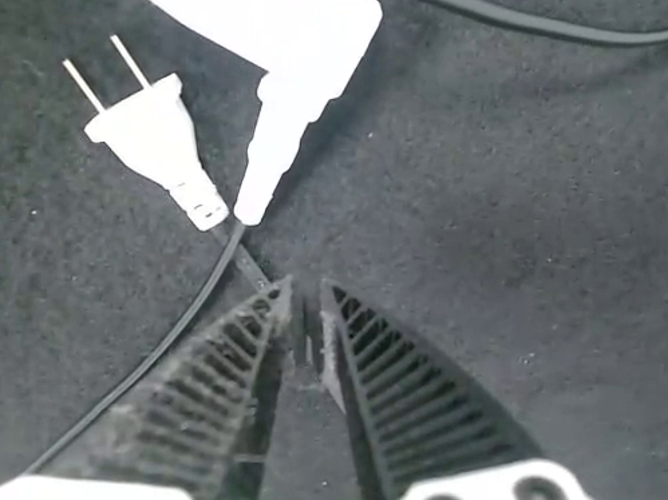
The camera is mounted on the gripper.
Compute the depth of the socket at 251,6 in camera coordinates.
About 12.5 cm from the camera.
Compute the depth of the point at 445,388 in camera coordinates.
About 9.9 cm from the camera.
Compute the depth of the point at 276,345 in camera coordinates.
About 11.6 cm from the camera.
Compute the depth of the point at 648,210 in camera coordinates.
About 16.8 cm from the camera.
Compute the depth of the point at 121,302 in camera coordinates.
About 17.5 cm from the camera.
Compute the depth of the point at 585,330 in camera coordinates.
About 18.4 cm from the camera.
